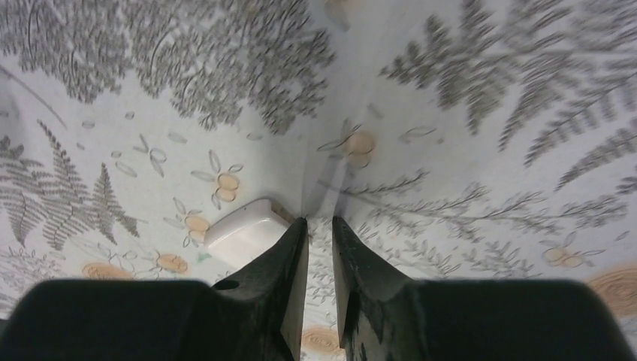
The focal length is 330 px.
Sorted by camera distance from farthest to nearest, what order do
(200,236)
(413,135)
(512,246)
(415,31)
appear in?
(200,236) > (512,246) > (413,135) > (415,31)

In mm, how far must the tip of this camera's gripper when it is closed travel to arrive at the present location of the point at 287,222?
16

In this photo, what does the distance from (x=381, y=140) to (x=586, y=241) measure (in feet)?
0.336

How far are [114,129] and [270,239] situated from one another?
0.082m

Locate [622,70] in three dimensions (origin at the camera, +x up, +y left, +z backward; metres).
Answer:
(0.034, -0.089, -0.095)

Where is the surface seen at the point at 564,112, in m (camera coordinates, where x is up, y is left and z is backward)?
(0.023, -0.079, -0.105)

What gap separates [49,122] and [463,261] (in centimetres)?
19.4

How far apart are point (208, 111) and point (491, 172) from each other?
0.360 feet

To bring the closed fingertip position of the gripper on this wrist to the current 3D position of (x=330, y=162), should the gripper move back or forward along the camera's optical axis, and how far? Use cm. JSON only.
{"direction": "back", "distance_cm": 2.0}

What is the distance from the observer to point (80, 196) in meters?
0.162

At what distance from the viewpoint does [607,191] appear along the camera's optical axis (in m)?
0.122

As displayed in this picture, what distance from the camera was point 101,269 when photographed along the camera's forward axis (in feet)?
0.671

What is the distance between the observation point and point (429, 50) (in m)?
0.098

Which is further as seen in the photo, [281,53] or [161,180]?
[161,180]

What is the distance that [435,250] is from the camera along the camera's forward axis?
0.506 ft

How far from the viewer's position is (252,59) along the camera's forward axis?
0.352 ft

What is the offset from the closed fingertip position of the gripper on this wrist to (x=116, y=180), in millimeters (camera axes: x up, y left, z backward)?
(20, 95, -2)

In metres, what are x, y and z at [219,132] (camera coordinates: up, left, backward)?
(0.020, 0.040, -0.127)

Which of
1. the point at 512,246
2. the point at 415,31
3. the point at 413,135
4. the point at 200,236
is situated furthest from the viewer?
the point at 200,236

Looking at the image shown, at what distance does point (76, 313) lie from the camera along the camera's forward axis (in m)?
0.032

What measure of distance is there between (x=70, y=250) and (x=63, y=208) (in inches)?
1.54

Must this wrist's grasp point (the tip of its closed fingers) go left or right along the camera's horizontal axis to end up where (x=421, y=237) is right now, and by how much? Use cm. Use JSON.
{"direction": "right", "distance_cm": 4.7}

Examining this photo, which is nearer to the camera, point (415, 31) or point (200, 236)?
point (415, 31)

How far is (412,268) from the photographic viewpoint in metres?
0.165

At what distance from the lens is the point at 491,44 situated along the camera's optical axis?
9.5cm

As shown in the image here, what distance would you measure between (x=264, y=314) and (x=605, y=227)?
15.0 centimetres

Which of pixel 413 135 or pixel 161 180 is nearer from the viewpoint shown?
pixel 413 135
